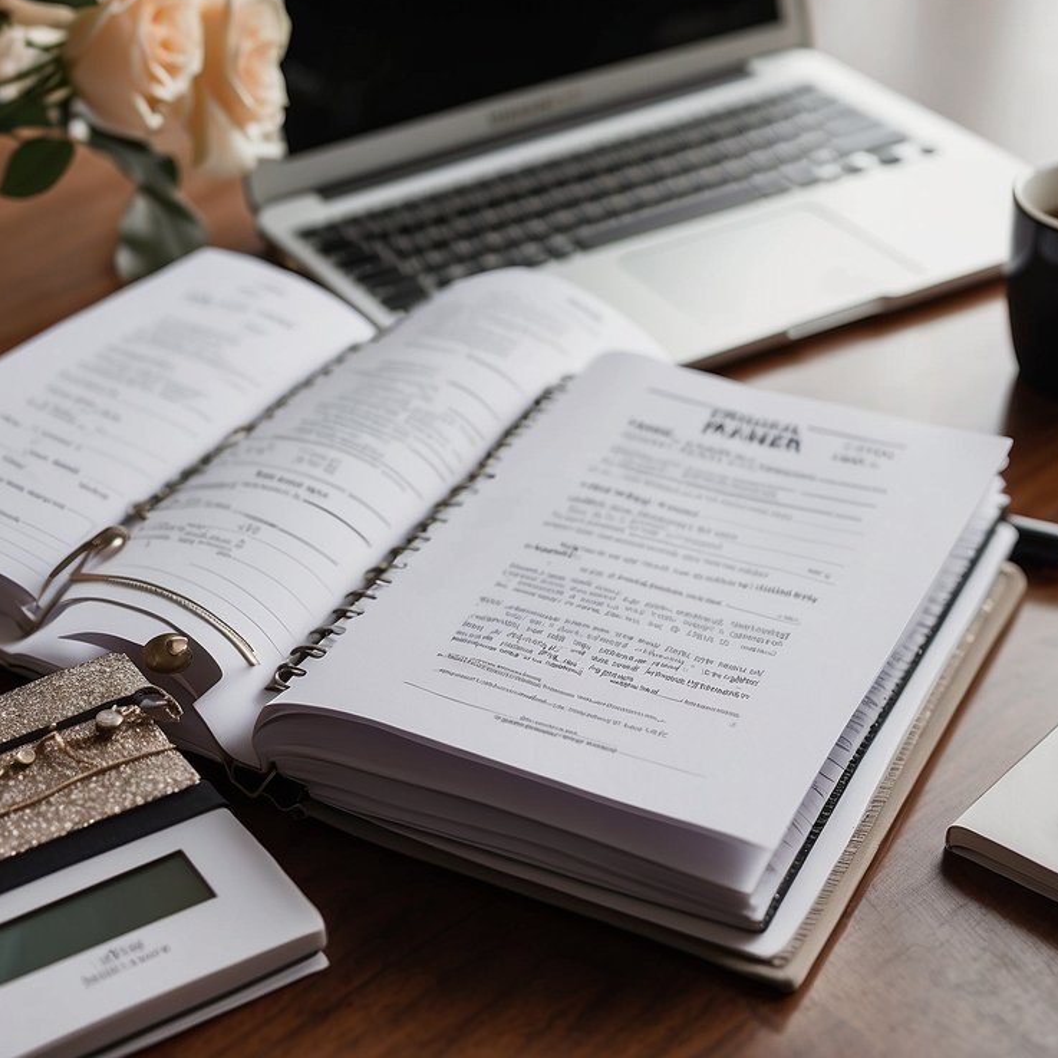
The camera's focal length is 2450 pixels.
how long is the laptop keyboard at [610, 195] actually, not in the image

260 millimeters.

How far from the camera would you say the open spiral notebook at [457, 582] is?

769 millimeters.

